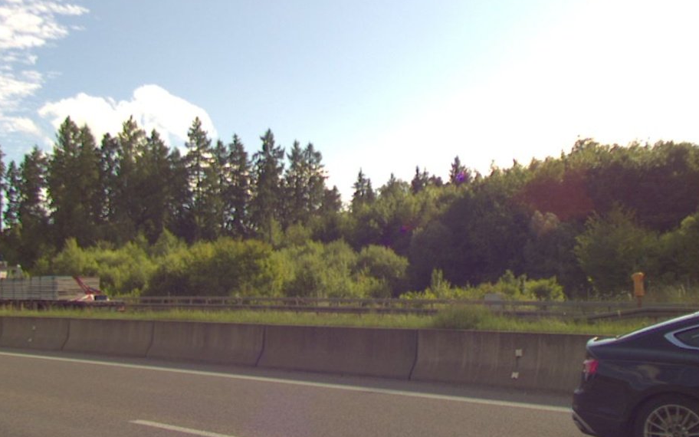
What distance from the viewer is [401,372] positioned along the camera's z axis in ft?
39.7

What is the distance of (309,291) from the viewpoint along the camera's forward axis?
45.0 m

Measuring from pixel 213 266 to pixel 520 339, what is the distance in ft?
136

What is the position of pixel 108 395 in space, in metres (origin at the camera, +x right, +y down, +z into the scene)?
(-3.48, 2.47, 10.75)

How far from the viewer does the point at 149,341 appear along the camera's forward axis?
54.3 ft

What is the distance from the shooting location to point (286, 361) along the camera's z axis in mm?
13722

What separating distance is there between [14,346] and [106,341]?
4.17 meters

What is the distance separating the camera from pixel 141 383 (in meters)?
12.4

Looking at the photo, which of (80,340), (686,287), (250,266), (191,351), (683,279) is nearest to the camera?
(191,351)

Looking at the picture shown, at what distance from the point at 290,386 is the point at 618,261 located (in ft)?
115

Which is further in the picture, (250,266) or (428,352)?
(250,266)

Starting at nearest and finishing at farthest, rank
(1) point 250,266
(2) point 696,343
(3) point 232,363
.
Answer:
1. (2) point 696,343
2. (3) point 232,363
3. (1) point 250,266

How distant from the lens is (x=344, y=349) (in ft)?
42.9

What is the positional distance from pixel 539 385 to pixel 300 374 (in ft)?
23.8

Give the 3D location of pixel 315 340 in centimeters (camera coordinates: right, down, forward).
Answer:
(-61, 212, 1347)

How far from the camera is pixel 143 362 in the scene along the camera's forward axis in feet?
52.8

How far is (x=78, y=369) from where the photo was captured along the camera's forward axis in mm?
14737

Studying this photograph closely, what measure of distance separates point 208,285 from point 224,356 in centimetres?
3494

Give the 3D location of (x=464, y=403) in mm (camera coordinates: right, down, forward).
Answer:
(1470, 2319, 9741)

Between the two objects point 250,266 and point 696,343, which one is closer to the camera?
point 696,343

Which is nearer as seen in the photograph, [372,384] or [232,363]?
[372,384]

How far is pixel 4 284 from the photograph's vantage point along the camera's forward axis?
158ft

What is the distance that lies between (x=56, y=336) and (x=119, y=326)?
2747mm
